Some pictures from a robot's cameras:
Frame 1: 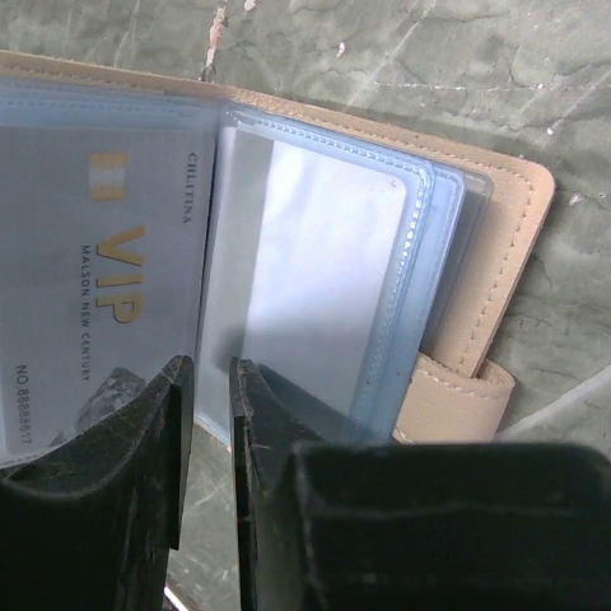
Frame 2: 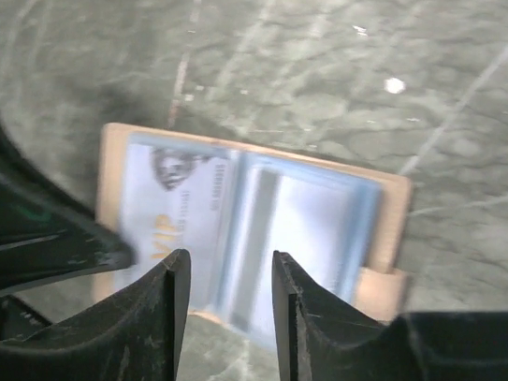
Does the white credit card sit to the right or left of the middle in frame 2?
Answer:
left
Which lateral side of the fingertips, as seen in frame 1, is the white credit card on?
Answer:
left
